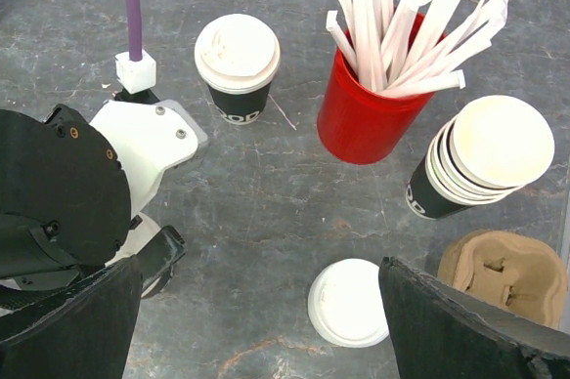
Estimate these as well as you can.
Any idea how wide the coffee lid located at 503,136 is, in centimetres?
About 9.0 centimetres.
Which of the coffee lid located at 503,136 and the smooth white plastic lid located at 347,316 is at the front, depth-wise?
That's the coffee lid.
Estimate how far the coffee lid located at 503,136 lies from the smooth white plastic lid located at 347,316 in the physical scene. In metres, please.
Somewhere around 0.226 metres.
